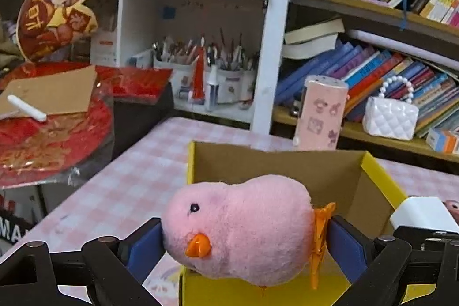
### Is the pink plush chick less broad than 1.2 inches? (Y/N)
N

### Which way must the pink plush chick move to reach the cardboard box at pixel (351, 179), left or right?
Right

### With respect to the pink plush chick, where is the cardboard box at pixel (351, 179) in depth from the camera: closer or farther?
Farther

